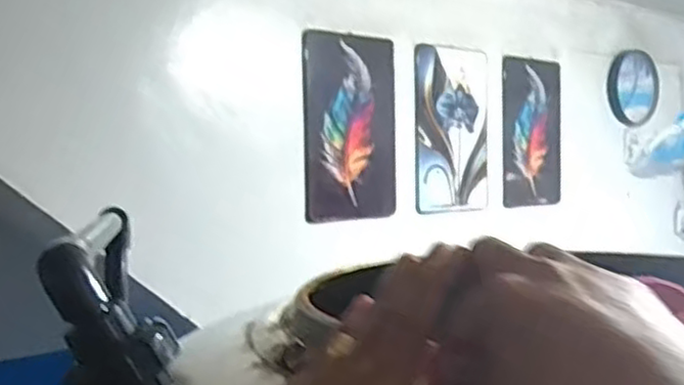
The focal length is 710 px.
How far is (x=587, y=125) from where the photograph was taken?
2.617 m

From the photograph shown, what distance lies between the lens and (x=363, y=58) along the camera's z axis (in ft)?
6.453

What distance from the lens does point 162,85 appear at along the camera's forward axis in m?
1.784

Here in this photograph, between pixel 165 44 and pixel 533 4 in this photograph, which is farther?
pixel 533 4

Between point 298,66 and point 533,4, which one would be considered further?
point 533,4

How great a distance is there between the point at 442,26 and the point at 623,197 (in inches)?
46.39

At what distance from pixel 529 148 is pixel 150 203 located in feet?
4.219

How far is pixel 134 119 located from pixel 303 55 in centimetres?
45.8

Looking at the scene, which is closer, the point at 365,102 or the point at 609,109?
the point at 365,102

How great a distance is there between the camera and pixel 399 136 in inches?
80.62

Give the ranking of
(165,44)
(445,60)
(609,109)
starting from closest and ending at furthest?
(165,44), (445,60), (609,109)

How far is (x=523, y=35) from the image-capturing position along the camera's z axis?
2.365 m

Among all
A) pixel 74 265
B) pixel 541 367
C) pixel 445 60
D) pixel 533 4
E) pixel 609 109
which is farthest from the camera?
pixel 609 109

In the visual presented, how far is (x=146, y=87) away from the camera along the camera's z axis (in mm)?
1761

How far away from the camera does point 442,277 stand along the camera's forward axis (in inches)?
13.30

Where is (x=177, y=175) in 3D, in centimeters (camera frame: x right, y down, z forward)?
(-41.9, -4.4, 185.2)

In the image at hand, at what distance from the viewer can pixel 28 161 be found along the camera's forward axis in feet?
5.242

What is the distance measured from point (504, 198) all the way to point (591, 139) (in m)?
0.543

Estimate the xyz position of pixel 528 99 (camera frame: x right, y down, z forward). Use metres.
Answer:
(0.638, -0.317, 2.370)

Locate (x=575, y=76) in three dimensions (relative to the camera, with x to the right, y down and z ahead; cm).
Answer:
(86.2, -42.8, 254.4)

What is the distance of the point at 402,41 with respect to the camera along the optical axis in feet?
6.665

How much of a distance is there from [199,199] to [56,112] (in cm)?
41.8

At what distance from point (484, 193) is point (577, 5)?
85.7 cm
